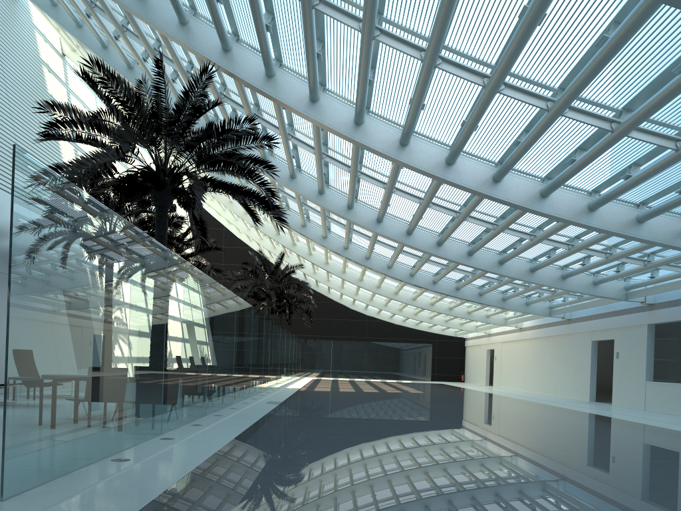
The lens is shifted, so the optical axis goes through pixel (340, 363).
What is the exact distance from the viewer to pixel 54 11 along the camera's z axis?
55.9 ft

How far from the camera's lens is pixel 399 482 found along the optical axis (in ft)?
18.9

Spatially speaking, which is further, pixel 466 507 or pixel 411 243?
pixel 411 243

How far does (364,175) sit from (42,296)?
10734 mm

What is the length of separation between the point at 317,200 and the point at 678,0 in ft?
41.6

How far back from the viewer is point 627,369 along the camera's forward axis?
1869 centimetres

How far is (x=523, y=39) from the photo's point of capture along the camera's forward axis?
6792 millimetres

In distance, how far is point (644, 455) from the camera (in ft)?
27.1

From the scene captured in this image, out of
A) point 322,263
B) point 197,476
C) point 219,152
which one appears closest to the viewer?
point 197,476

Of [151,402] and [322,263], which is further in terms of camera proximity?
[322,263]

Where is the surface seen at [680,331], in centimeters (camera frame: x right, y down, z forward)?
(1123, -105, 1914)

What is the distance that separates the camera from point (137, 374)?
23.5 ft

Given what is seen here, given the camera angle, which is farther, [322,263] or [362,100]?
[322,263]

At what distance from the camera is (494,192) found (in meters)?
11.1

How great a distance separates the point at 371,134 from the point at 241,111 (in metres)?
4.70

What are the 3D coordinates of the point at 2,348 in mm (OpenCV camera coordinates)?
(-8775, -393, 15045)

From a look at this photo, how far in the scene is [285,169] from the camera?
56.2ft

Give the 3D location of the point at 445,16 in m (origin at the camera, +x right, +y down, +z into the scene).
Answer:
(1.25, -4.15, 6.94)

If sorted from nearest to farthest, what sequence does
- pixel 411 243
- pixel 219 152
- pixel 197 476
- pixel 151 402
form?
pixel 197 476
pixel 151 402
pixel 219 152
pixel 411 243

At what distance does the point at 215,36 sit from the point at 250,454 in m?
8.44

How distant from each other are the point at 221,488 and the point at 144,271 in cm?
337

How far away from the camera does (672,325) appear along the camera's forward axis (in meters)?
19.1

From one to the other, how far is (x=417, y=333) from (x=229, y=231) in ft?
50.8
